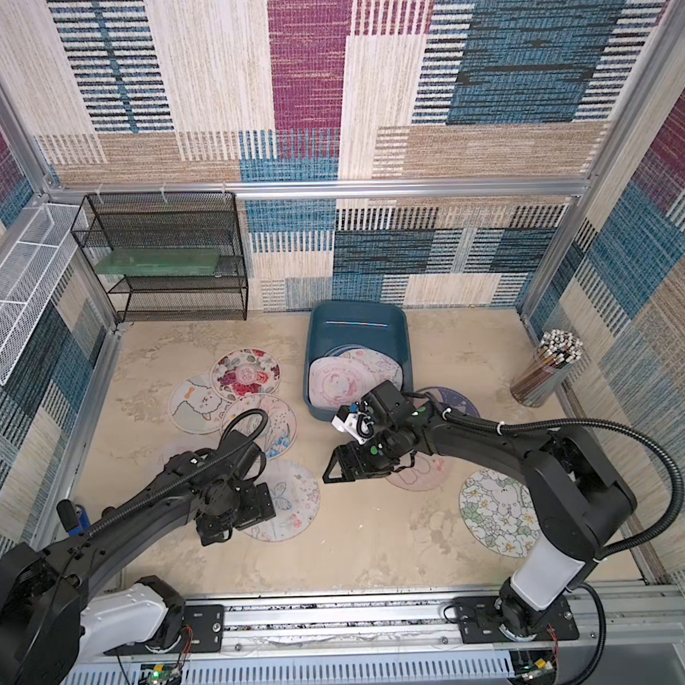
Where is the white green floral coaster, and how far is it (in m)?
(480, 500), 0.891 m
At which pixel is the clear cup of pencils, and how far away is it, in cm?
(557, 347), 90.3 cm
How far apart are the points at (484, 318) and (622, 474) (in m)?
0.505
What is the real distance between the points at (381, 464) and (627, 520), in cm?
37.0
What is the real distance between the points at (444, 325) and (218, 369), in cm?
63.1
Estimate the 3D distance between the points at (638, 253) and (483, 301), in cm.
43.6
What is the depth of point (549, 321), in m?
1.172
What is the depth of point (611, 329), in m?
0.935
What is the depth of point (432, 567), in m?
0.825
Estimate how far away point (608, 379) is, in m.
0.949
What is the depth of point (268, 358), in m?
1.129
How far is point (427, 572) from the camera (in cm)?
80.8
